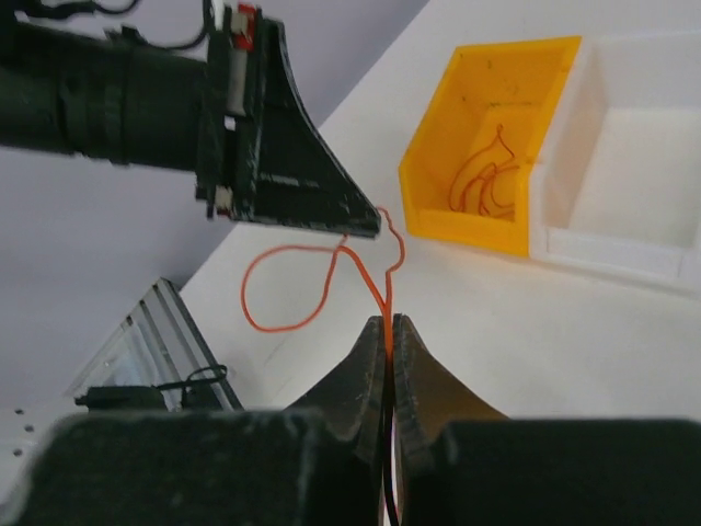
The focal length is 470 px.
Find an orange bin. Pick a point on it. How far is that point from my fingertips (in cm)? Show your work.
Where the fingertips would meet: at (384, 323), depth ≈ 14.9 cm
Orange bin: at (467, 227), depth ≈ 39.8 cm
Ahead = object depth - fingertip depth = 39.8 - 14.9 = 24.9 cm
Right of the fingertips ≈ 6.8 cm
Down from the fingertips ≈ -5.2 cm
Straight-line distance = sqrt(ahead^2 + right^2 + down^2) = sqrt(24.9^2 + 6.8^2 + (-5.2)^2) = 26.3 cm
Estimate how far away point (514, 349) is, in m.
0.375
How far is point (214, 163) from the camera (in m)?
0.211
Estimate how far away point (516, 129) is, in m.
0.462
